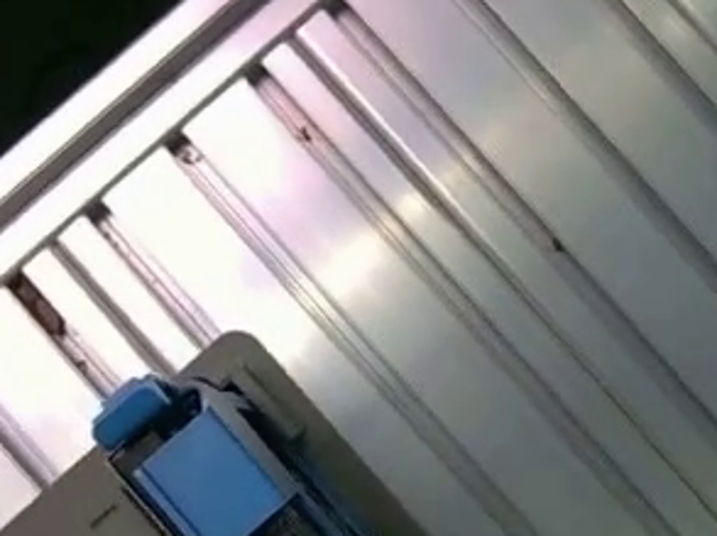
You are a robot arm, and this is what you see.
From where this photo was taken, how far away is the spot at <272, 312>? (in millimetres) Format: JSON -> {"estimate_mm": 367}
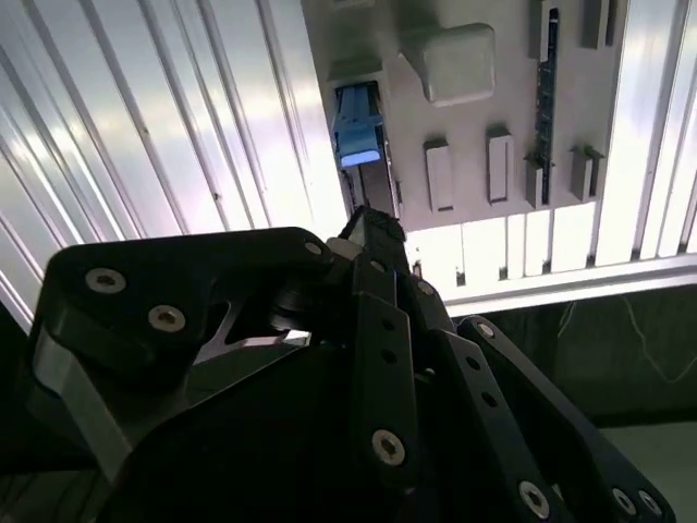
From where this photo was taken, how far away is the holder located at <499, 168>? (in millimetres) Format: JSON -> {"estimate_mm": 336}
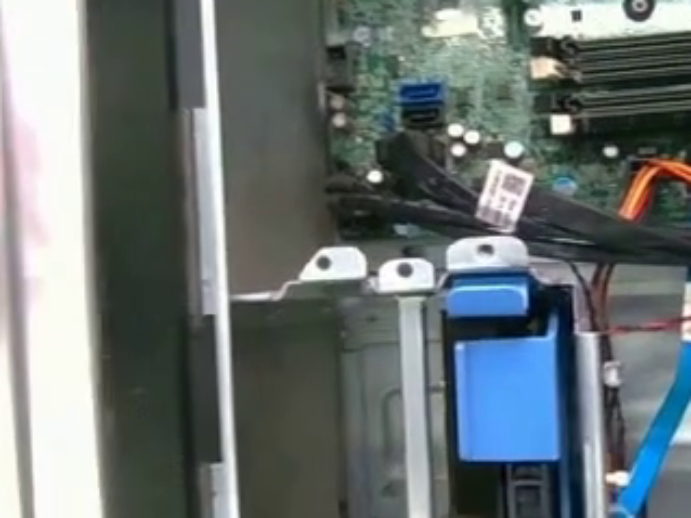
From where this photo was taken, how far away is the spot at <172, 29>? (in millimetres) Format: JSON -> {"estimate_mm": 189}
